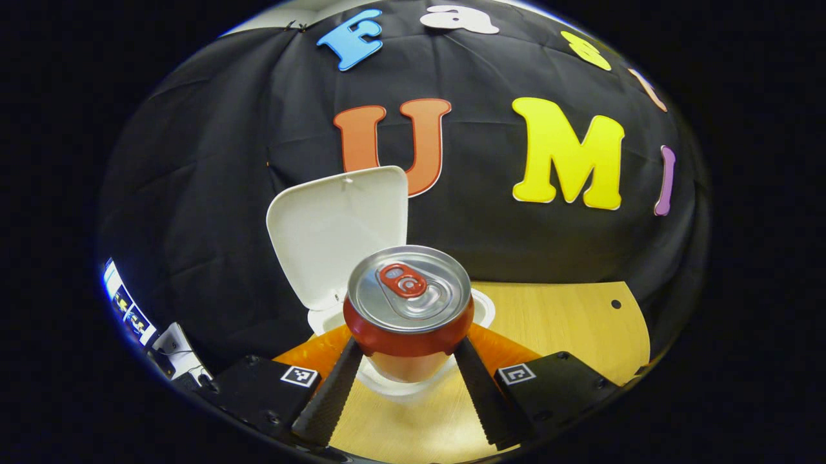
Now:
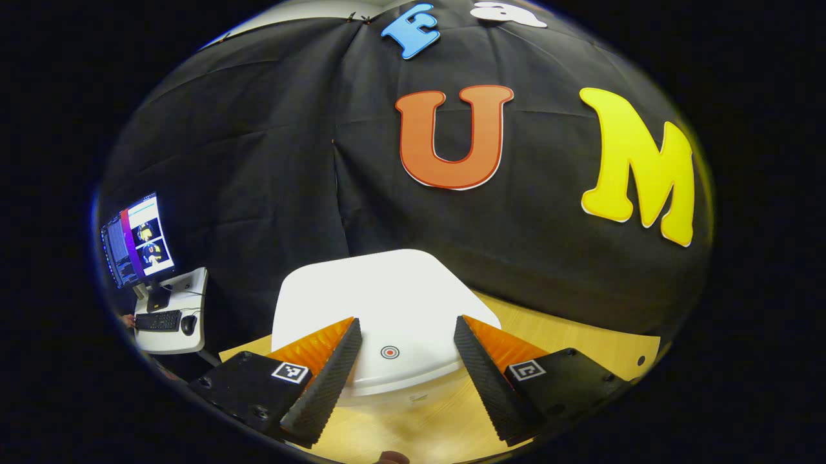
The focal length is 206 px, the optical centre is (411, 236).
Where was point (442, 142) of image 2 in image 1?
[385, 157]
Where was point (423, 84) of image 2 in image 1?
[361, 98]
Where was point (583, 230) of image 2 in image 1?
[517, 214]
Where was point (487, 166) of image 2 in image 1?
[430, 175]
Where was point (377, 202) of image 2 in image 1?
hidden
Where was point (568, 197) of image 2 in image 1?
[502, 191]
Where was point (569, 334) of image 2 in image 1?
[528, 295]
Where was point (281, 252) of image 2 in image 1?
[243, 290]
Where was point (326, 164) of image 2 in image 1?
[263, 188]
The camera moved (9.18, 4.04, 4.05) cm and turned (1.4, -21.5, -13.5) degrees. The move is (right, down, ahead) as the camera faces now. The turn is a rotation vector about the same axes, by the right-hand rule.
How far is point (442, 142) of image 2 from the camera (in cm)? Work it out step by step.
Same point in image 1: (385, 157)
Lens distortion: too large to triangulate
Estimated depth: about 41.2 cm
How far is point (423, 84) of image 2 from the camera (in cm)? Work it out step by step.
Same point in image 1: (361, 98)
Lens distortion: too large to triangulate
Estimated depth: about 38.6 cm
